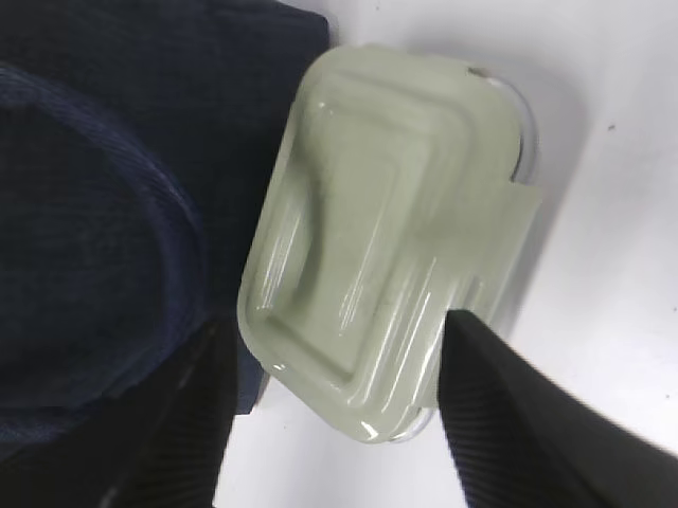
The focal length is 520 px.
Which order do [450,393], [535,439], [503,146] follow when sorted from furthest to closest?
[503,146]
[450,393]
[535,439]

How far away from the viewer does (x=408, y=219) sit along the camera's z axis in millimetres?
208

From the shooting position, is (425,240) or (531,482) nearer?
(531,482)

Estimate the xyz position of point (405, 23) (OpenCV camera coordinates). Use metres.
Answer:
(0.036, -0.121, 0.299)

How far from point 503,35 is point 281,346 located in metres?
0.188

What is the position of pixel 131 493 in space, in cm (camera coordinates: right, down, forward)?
(-2.4, 3.0, 6.1)

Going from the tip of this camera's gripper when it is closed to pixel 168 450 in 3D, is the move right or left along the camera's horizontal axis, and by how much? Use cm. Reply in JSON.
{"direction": "left", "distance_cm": 2.4}

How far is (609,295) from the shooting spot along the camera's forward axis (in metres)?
0.221

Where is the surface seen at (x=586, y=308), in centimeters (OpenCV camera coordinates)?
(10.6, 3.2, 22.6)

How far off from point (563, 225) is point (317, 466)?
0.193m

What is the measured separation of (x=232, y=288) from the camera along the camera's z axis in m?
0.267

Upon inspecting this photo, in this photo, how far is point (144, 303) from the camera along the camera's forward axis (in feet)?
0.757

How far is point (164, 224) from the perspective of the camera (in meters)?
0.231

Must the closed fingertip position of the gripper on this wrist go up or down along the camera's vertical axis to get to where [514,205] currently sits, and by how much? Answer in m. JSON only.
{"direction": "up", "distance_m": 0.037}

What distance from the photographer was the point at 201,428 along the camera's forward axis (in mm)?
93

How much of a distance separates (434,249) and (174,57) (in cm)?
14.8

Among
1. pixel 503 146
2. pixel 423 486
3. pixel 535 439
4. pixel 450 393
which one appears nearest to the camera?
pixel 535 439

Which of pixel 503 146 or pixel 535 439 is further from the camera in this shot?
pixel 503 146

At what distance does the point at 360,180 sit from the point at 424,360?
7.9 cm

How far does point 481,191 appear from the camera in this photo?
0.201 m

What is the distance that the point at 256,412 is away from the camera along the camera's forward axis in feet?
1.105

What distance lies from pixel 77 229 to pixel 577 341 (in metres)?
0.212

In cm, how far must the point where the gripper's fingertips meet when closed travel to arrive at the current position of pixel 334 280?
10.9

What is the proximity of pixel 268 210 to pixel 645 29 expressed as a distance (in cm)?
18.4

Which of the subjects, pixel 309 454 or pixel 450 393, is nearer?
pixel 450 393

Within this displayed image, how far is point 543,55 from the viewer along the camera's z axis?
249 mm

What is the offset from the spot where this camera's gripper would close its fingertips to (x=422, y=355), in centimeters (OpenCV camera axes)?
(3.3, 2.2, 8.5)
